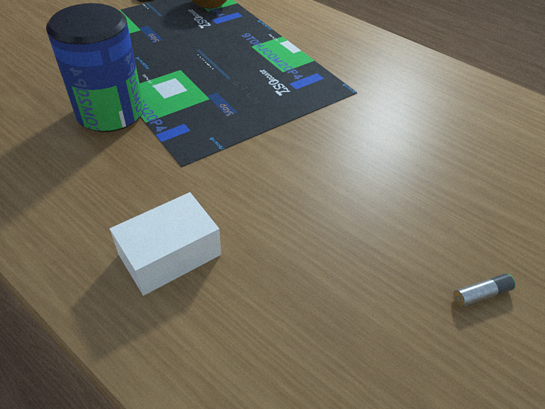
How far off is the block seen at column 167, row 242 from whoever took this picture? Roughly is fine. 38 centimeters
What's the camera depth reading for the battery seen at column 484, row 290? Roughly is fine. 38 centimeters
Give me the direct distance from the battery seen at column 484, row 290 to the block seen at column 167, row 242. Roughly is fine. 25 centimeters
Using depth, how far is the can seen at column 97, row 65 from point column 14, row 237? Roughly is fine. 17 centimeters
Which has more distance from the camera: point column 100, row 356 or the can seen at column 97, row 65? the can seen at column 97, row 65
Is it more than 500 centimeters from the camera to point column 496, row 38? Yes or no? no
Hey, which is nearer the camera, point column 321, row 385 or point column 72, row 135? point column 321, row 385
